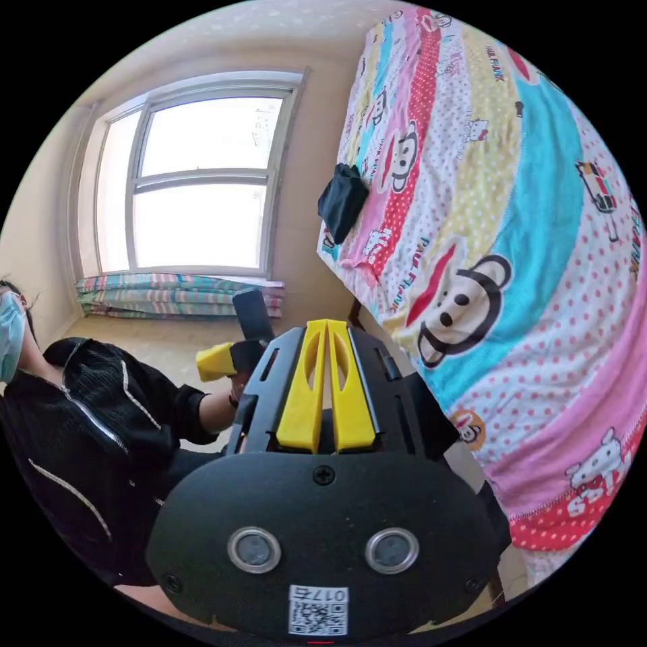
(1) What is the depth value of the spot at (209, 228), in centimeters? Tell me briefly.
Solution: Along the camera's viewing axis, the spot at (209, 228) is 131.1 cm out.
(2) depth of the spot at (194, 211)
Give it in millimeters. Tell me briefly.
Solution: The z-distance from the camera to the spot at (194, 211) is 1189 mm.
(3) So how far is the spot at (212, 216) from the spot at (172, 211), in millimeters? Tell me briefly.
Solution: From the spot at (212, 216) to the spot at (172, 211) it is 393 mm.
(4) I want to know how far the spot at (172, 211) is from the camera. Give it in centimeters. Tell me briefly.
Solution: The spot at (172, 211) lies at roughly 111.3 cm from the camera.
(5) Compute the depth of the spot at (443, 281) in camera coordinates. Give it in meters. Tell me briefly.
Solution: Looking through the camera, the spot at (443, 281) is about 0.171 m away.
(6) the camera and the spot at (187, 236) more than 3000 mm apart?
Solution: no
